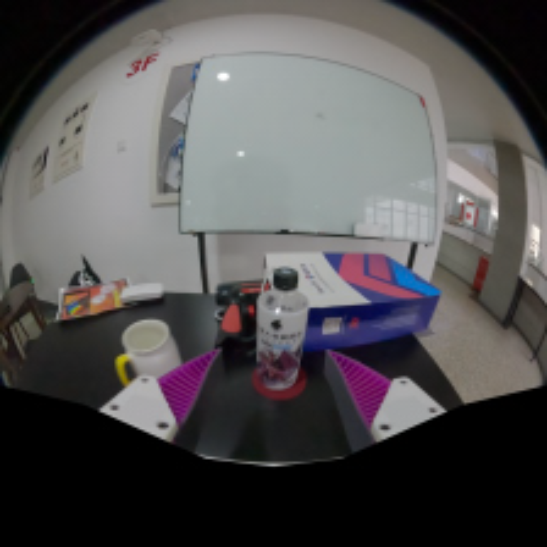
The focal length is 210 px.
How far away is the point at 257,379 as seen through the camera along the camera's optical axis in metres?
0.323

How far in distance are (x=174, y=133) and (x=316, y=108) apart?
0.821 m

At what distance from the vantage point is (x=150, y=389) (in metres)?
0.082

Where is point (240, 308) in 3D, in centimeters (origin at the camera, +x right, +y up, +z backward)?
(-7.0, -7.6, -44.0)

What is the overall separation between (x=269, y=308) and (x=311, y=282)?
249mm

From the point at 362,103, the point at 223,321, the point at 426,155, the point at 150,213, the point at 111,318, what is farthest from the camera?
the point at 150,213

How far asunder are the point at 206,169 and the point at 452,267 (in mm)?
4455

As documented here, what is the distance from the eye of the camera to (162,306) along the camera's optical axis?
0.499 meters

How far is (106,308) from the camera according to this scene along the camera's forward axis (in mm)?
444

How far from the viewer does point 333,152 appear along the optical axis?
0.737m

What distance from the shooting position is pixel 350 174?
0.767 m

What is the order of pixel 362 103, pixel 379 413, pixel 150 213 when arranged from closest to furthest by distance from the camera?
pixel 379 413
pixel 362 103
pixel 150 213

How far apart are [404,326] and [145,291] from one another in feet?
2.152

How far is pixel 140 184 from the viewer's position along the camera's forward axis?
1.077m

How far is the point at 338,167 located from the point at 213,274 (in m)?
0.966

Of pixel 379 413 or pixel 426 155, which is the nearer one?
pixel 379 413

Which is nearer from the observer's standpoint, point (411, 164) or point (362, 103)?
point (362, 103)

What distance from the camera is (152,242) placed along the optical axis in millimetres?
1241

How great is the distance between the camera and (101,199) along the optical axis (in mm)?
1063

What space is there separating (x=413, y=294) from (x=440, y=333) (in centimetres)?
185.5

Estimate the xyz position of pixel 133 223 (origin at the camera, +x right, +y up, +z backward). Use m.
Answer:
(-0.940, 0.330, -1.172)

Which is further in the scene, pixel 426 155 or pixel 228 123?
pixel 426 155

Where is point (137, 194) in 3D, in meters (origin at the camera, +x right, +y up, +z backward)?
(-0.874, 0.506, -1.099)
